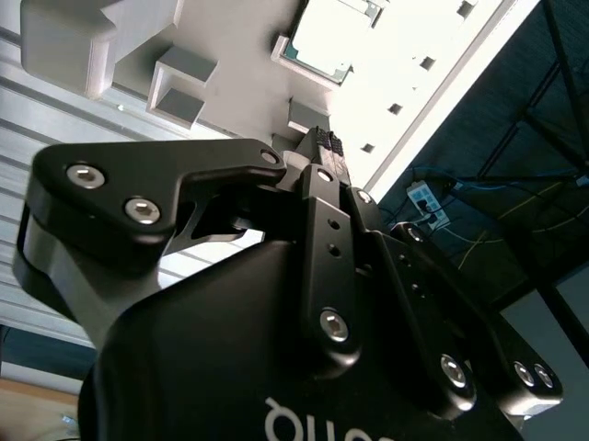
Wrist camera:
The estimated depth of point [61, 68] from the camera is 14 cm.
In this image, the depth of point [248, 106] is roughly 29 cm.
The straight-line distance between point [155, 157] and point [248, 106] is 21 cm.
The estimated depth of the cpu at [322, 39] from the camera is 24 cm.
